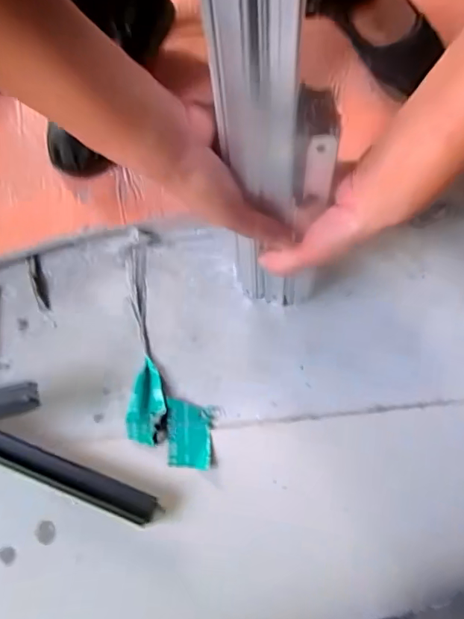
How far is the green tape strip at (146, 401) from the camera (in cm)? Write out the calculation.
Edge pixels: (152, 361), (134, 441)
Actual size ≈ 8.2 cm
Apparent size = √((152 - 134)² + (441 - 361)²) = 82 px
Focal length ≈ 460 px
Distance from the camera = focal length × actual size / apparent size = 460 × 8.2 / 82 = 46.0 cm
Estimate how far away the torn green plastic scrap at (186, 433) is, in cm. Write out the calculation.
Edge pixels: (189, 402), (189, 468)
Actual size ≈ 6.5 cm
Apparent size = 468 - 402 = 66 px
Distance from the camera = focal length × actual size / apparent size = 460 × 6.5 / 66 = 45.3 cm
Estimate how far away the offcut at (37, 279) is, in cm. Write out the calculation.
Edge pixels: (31, 255), (46, 311)
Actual size ≈ 6.3 cm
Apparent size = √((46 - 31)² + (311 - 255)²) = 58 px
Distance from the camera = focal length × actual size / apparent size = 460 × 6.3 / 58 = 50.0 cm
